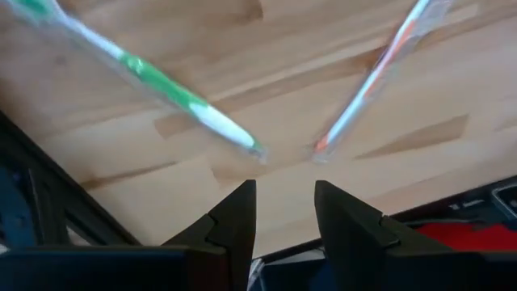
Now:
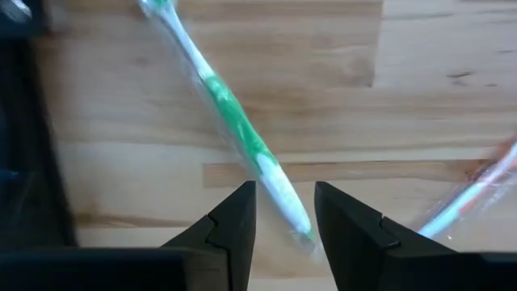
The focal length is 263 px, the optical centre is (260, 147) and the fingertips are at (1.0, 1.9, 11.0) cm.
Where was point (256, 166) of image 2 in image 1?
[191, 112]
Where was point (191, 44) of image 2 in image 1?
[95, 37]
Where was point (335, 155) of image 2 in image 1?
[255, 82]
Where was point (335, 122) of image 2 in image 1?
[243, 57]
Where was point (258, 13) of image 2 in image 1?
out of view
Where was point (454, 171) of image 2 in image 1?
[357, 65]
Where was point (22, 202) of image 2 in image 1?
[35, 191]
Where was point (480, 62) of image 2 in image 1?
out of view
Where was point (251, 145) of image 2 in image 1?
[180, 98]
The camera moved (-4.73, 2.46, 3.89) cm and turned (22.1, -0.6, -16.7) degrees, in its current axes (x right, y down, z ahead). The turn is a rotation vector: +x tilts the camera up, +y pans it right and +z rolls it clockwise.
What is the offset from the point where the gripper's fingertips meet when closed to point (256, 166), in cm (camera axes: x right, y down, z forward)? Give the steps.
Match in image 1: (191, 112)
Lens distortion: small
Corrected for the turn = (191, 112) rotated by (-22.1, 0.6, 16.7) degrees = (191, 195)
Parallax in x = 191 − 256 = -65 px
Pixels from centre = 191 − 260 = -69 px
Depth = (focal length × move right − pixels from centre × move ahead) / parallax = (263 × (-4.73) − (-69) × 3.89) / (-65) = (-1243.99 − (-268.41)) / (-65) = -975.58 / (-65) = 15.0 cm
Right of the camera = (x − centre x) × depth / focal length = (256 − 260) × 15.0 / 263 = -0.2 cm
Down from the camera = (y − centre y) × depth / focal length = (166 − 147) × 15.0 / 263 = 1.1 cm
From the fingertips = (right, down, depth) − fingertips = (-0.2, 1.1, 15.0) − (1.0, 1.9, 11.0) = (-1.2, -0.8, 4.0) cm
Between the fingers? no
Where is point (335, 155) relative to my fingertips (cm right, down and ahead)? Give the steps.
Match in image 1: (255, 82)
Lens distortion: small
Corrected for the turn = (255, 82) rotated by (-22.1, 0.6, 16.7) degrees = (262, 185)
Parallax in x = 262 − 335 = -73 px
Pixels from centre = 262 − 260 = 2 px
Depth = (focal length × move right − pixels from centre × move ahead) / parallax = (263 × (-4.73) − 2 × 3.89) / (-73) = (-1243.99 − 7.78) / (-73) = -1251.77 / (-73) = 17.1 cm
Right of the camera = (x − centre x) × depth / focal length = (335 − 260) × 17.1 / 263 = 4.9 cm
Down from the camera = (y − centre y) × depth / focal length = (155 − 147) × 17.1 / 263 = 0.5 cm
From the fingertips = (right, down, depth) − fingertips = (4.9, 0.5, 17.1) − (1.0, 1.9, 11.0) = (3.9, -1.4, 6.1) cm
Between the fingers? no
